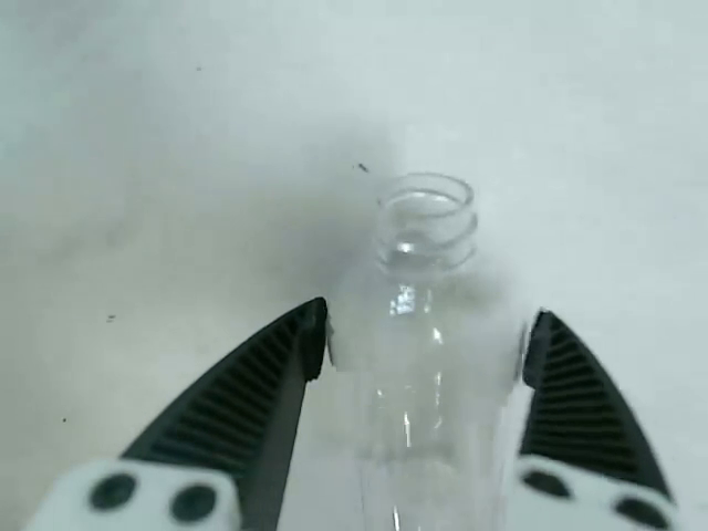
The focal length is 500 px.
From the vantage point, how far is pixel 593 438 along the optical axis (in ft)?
0.280

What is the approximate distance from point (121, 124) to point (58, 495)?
3.33 inches

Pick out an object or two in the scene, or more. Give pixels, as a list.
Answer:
- clear bottle (426, 232)

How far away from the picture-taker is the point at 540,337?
0.116 meters

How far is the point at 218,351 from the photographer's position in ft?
0.491

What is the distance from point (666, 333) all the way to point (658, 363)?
10mm

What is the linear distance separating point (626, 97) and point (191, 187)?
0.104m

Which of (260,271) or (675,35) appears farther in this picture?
(260,271)

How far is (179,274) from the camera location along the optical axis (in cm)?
13.9

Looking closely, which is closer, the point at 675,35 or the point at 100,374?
the point at 675,35

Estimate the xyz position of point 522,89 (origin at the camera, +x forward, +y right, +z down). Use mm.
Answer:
(110, 35, -39)

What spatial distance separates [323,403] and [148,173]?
83 millimetres

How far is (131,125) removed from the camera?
0.395 feet

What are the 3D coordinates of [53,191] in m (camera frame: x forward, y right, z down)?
(0.130, -0.081, -0.019)

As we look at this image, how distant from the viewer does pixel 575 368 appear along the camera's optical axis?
4.09 inches

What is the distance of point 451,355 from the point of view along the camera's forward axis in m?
0.140

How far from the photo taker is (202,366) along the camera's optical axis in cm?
15.3

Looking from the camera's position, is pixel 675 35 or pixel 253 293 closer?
pixel 675 35
